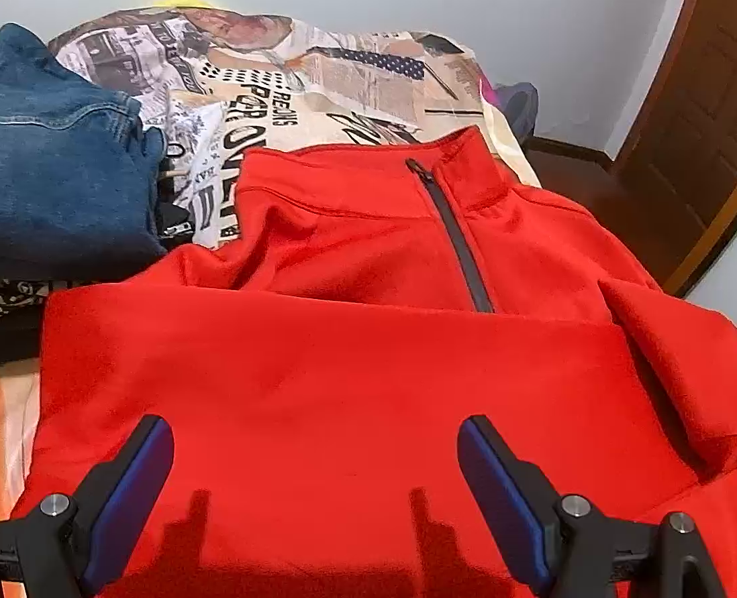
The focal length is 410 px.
1. Which object lies further away from the lens, the newspaper-print bedspread at pixel 315,74 or the spot at pixel 328,20?
The spot at pixel 328,20
2. Can you see a red zip-neck pullover? (yes/no)
Yes
3. From this vantage point, how far off is the spot at pixel 577,324? Round it.
Approx. 9 in
